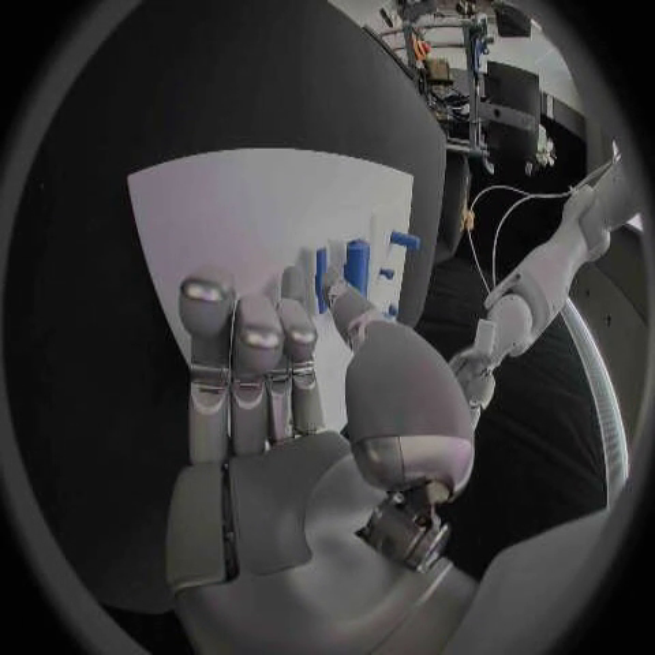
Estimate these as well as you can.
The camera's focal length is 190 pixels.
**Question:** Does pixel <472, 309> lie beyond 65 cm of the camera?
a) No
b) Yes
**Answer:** b

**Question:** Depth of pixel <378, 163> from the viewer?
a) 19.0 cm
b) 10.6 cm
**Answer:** a

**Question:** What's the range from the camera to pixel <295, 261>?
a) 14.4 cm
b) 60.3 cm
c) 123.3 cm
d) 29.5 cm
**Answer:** a

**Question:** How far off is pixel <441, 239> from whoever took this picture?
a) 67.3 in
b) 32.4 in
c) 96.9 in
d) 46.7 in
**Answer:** d

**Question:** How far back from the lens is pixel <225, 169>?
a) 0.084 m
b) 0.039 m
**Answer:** a

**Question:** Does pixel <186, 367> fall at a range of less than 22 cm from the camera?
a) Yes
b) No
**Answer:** a

